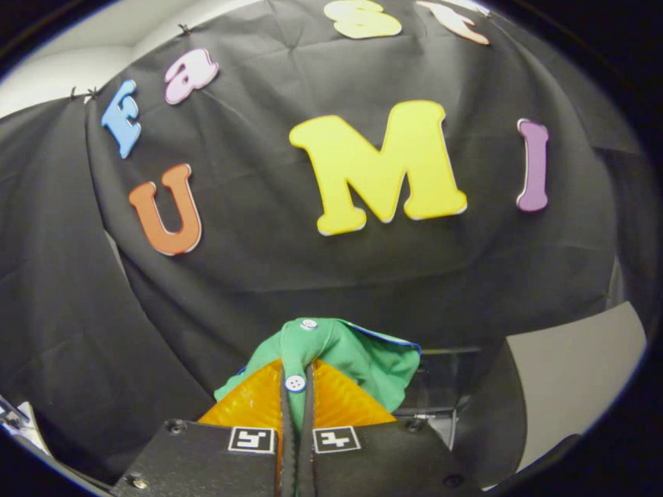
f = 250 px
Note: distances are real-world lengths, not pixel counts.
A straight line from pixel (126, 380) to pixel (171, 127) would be ninety-nine centimetres long.
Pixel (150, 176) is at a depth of fifty-nine centimetres.
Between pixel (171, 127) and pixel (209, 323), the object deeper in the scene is pixel (209, 323).
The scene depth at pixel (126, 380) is fifty-one centimetres.
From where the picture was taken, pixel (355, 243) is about sixty centimetres away.
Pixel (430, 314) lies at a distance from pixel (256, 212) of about fifty-eight centimetres.
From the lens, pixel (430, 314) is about sixty-five centimetres away.
